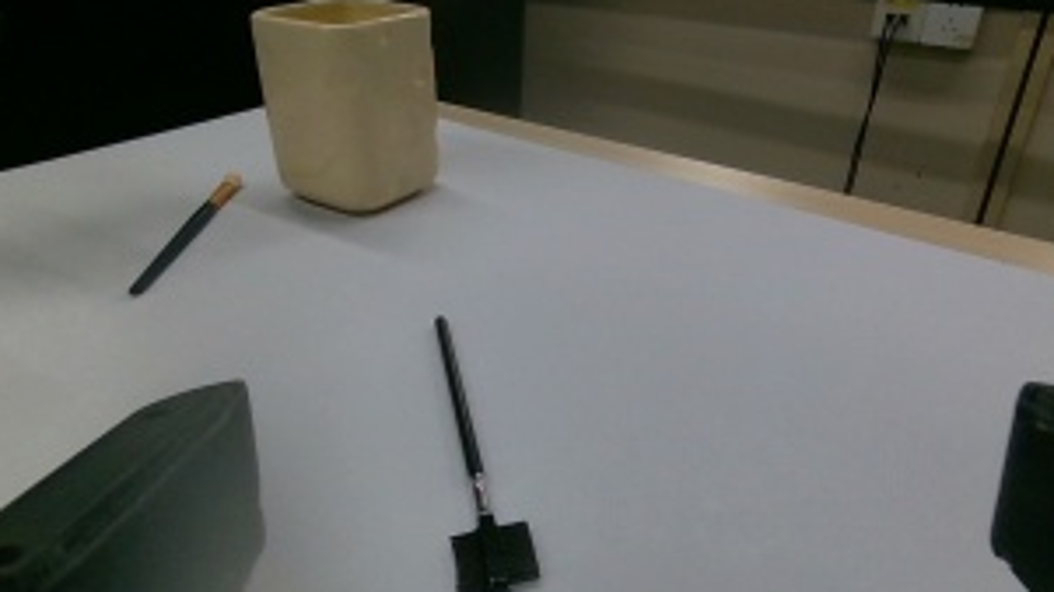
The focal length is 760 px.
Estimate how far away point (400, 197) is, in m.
0.47
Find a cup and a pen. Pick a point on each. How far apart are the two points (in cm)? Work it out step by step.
Cup: pixel (341, 50), depth ~ 40.6 cm
Pen: pixel (229, 187), depth ~ 49.6 cm
Difference across the image ~ 11.2 cm
Depth difference = 49.6 - 40.6 = 9.0 cm
Distance = sqrt(difference across the image**2 + depth difference**2) = sqrt(11.2**2 + 9.0**2) = 14.4 cm
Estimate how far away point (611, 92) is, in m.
1.72
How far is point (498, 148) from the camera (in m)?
0.57
